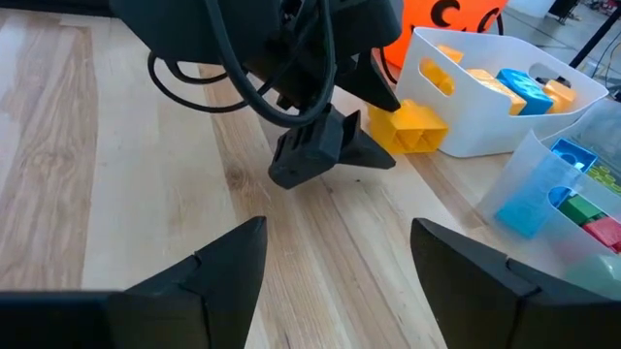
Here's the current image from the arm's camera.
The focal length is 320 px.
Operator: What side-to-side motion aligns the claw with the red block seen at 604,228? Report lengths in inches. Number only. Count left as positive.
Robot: -7.4
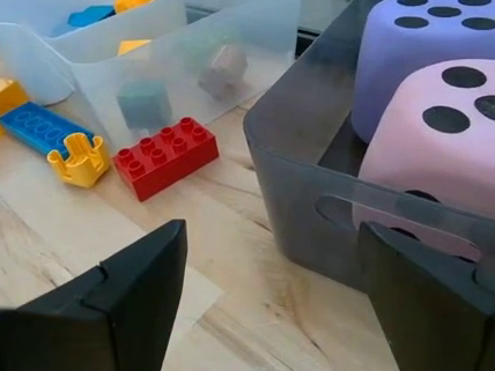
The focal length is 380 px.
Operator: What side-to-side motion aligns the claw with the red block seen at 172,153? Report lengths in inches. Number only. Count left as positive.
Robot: 2.1
